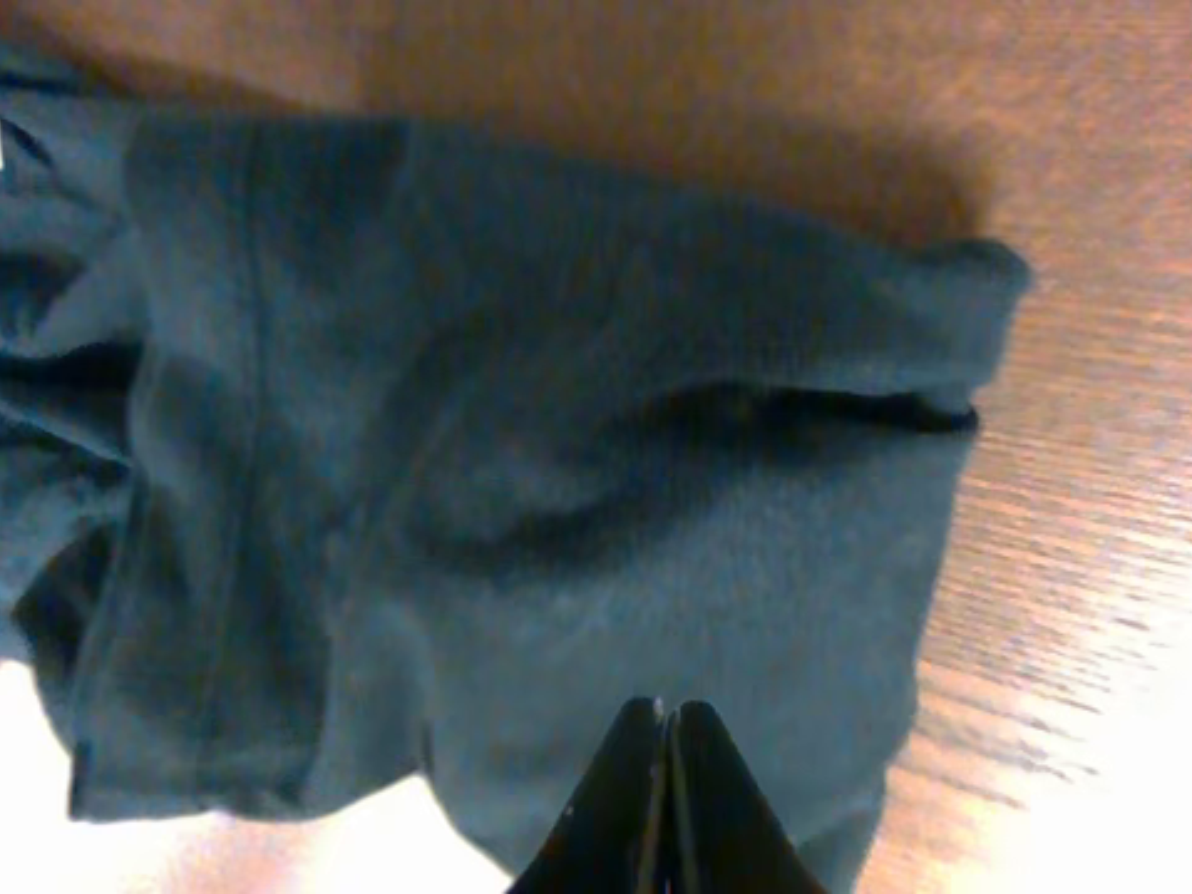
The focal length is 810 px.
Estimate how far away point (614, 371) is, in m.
0.159
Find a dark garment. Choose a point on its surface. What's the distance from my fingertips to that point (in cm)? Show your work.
Where the fingertips would meet: at (664, 740), depth ~ 9.5 cm
Dark garment: at (465, 423), depth ~ 17.1 cm
Forward = object depth - fingertip depth = 17.1 - 9.5 = 7.6 cm
Right of the fingertips ~ -4.2 cm
Down from the fingertips ~ -3.9 cm
Straight-line distance = sqrt(forward**2 + right**2 + down**2) = sqrt(7.6**2 + (-4.2)**2 + (-3.9)**2) = 9.5 cm
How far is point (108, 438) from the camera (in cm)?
22.4
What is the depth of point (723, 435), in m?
0.152
